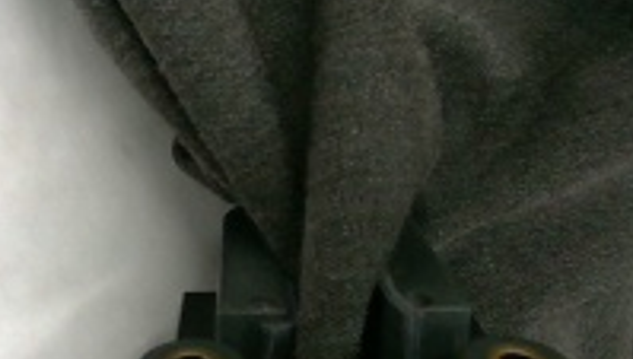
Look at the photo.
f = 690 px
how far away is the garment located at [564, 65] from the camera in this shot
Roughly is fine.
13 cm
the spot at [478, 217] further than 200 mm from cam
Nope
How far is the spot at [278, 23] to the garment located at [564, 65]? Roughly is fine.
6 cm
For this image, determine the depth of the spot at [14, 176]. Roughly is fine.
10 cm
